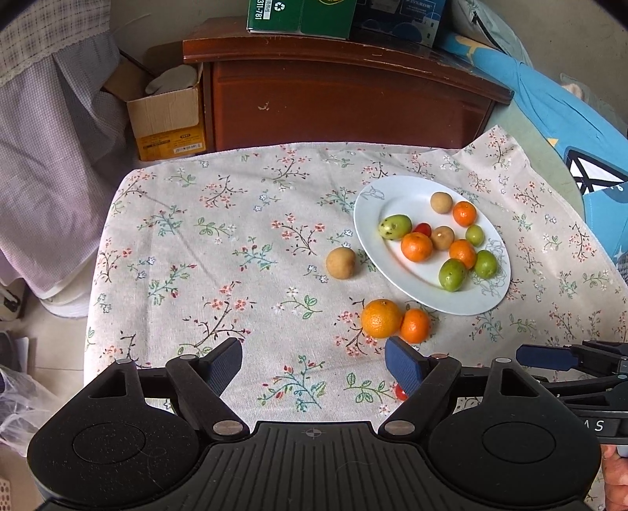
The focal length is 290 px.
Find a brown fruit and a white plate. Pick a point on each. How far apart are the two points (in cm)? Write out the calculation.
Brown fruit: at (441, 236), depth: about 29.5 cm
White plate: at (384, 197), depth: about 33.8 cm
Offset across the image: about 7.3 cm
Depth offset = 33.8 - 29.5 = 4.3 cm
Distance = sqrt(offset across the image^2 + depth offset^2) = sqrt(7.3^2 + 4.3^2) = 8.5 cm
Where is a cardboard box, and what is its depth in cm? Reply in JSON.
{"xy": [167, 123], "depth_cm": 39.9}
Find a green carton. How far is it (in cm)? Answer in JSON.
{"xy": [325, 18], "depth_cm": 23.1}
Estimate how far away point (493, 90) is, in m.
0.334
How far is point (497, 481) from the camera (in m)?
0.036
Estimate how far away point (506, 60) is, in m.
0.332
